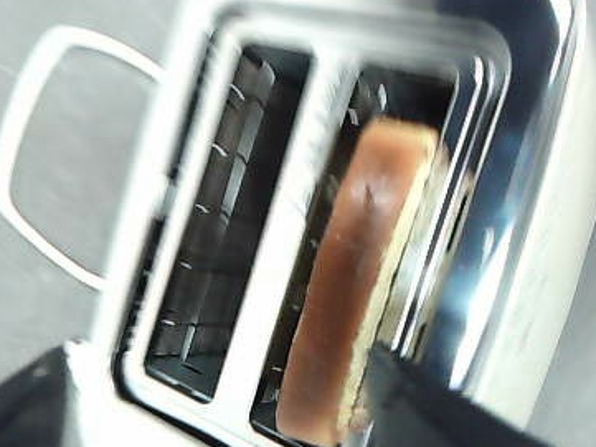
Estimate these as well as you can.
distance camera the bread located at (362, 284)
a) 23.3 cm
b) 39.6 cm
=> a)
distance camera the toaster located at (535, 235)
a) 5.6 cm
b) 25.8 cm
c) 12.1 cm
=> b)
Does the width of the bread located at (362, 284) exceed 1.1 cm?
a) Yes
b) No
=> a)
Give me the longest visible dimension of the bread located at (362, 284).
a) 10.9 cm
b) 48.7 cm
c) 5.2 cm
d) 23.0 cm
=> a)
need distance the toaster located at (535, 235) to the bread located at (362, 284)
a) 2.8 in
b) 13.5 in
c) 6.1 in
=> a)
